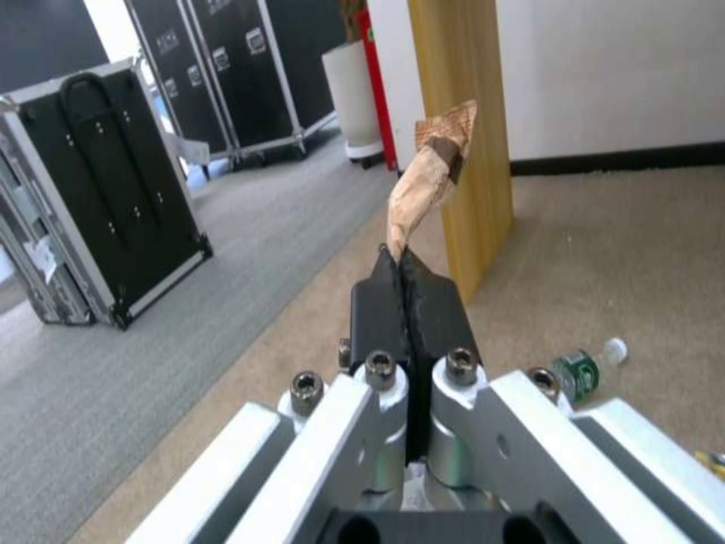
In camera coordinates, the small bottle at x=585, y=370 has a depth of 0.59 m.
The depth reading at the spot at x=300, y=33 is 2.35 m.
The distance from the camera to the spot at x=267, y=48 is 2.22 m.
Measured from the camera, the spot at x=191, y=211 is 1.65 m away.
